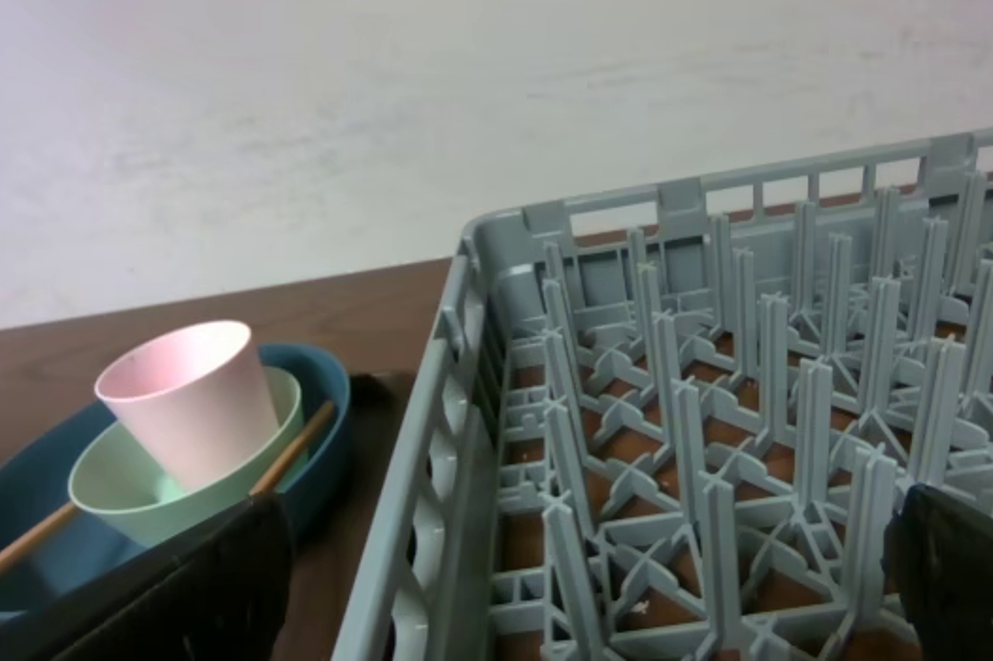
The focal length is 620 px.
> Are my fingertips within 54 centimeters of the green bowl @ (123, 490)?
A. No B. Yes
B.
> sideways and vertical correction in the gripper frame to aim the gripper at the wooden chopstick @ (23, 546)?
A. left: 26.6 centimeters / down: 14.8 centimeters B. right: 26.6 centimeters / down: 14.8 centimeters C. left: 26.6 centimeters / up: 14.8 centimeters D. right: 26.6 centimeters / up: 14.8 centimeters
A.
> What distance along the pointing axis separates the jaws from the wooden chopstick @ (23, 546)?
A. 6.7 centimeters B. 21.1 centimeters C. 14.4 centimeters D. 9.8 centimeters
C.
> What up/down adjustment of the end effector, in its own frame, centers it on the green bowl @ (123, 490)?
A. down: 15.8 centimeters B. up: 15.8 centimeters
A.
